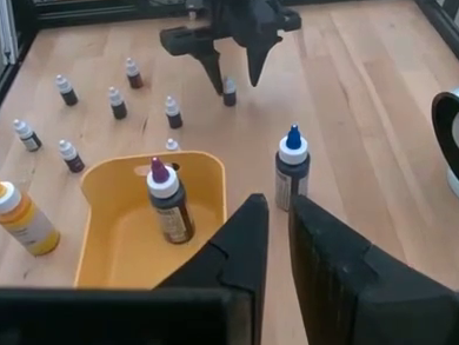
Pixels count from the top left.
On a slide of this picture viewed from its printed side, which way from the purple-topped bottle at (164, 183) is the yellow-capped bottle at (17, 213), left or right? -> left
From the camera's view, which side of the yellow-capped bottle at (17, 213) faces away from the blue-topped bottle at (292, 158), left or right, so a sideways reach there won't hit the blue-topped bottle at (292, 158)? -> left
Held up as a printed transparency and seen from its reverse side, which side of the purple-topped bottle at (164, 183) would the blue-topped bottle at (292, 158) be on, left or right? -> left
